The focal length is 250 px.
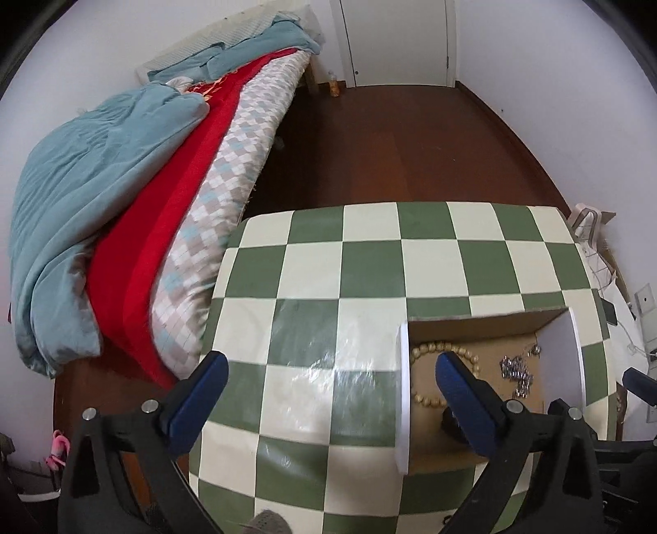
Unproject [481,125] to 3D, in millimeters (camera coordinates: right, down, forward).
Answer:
(946, -959, 1152)

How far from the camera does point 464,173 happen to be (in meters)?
0.952

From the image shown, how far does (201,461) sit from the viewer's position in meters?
0.207

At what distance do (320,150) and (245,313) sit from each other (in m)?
1.118

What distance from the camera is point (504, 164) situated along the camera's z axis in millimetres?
960

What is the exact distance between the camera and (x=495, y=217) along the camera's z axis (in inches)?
11.81

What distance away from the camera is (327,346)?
0.848ft

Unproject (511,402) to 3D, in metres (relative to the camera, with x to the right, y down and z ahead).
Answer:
(0.062, 0.043, 0.063)

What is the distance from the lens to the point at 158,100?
17.93 inches

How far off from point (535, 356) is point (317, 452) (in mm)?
258

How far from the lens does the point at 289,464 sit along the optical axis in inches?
7.95

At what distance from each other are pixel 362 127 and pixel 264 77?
0.660 m

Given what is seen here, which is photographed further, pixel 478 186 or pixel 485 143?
pixel 485 143

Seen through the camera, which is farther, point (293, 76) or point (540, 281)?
point (293, 76)

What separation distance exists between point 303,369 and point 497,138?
1604 mm

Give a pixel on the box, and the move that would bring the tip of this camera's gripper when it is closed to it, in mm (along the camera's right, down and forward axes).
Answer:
(404, 390), offset (53, 45, 32)

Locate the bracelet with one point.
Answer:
(431,370)

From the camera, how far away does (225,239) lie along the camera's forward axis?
0.400 m

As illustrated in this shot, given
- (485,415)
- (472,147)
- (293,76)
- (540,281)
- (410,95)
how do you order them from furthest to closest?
1. (410,95)
2. (472,147)
3. (293,76)
4. (540,281)
5. (485,415)
